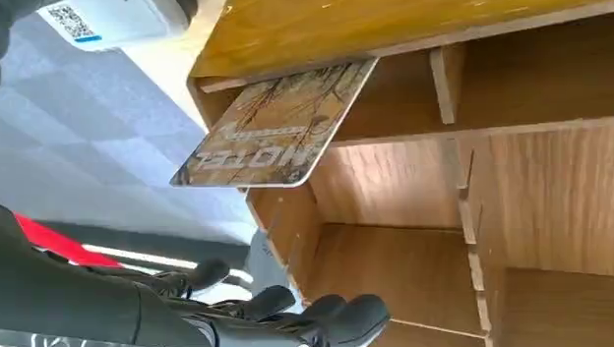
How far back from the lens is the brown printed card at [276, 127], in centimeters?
Estimated at 12.9 centimeters.
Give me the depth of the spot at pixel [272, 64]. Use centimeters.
Maybe 15.4 centimeters.
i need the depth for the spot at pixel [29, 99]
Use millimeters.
Close to 2179 millimeters.
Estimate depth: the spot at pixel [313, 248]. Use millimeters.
Maybe 254 millimeters.
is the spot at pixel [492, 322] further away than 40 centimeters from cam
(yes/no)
no
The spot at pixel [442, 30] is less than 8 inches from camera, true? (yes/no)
yes
